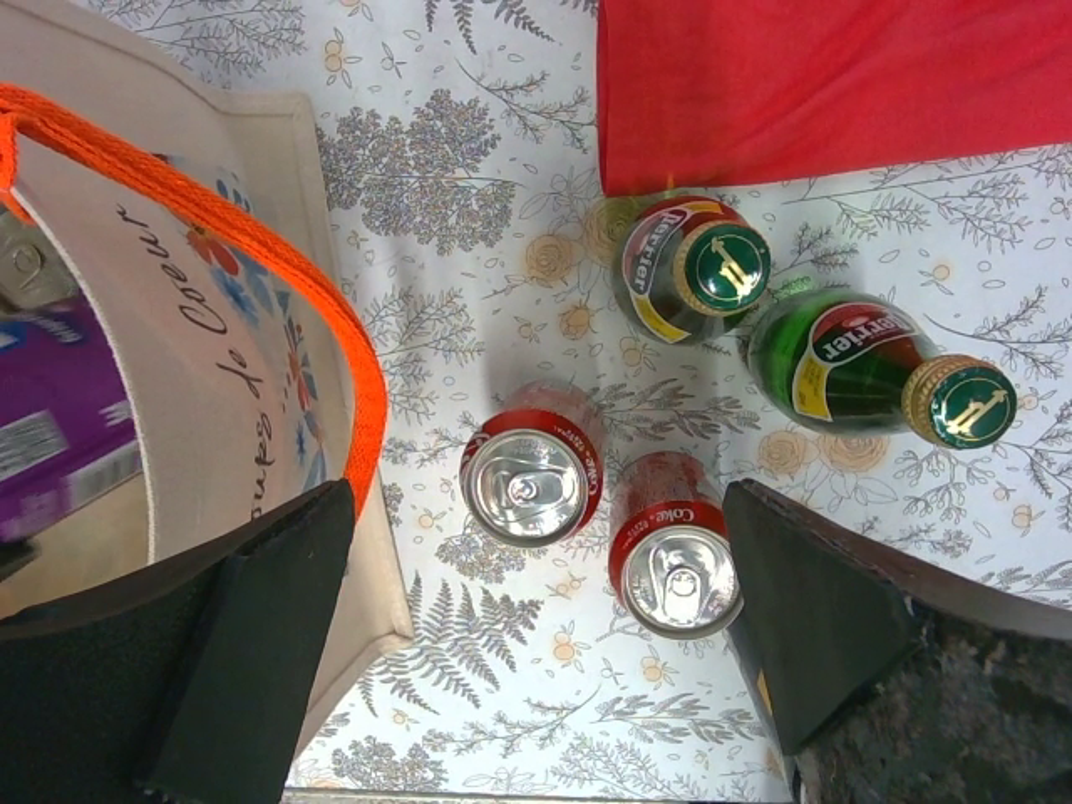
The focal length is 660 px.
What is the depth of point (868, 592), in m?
0.086
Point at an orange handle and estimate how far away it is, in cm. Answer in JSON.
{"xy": [30, 116], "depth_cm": 15.9}
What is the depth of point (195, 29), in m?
0.376
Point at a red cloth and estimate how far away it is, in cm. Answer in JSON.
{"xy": [746, 91], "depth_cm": 33.9}
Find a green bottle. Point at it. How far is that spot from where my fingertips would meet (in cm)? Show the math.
Where the fingertips would meet: at (538, 491), depth: about 14.9 cm
Green bottle: at (840, 359), depth: about 24.9 cm
Forward = object depth - fingertip depth = 24.9 - 14.9 = 10.0 cm
Right of the fingertips: about 11.4 cm
Down from the fingertips: about -3.8 cm
Straight-line distance = sqrt(forward^2 + right^2 + down^2) = sqrt(10.0^2 + 11.4^2 + (-3.8)^2) = 15.6 cm
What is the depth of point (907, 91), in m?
0.331
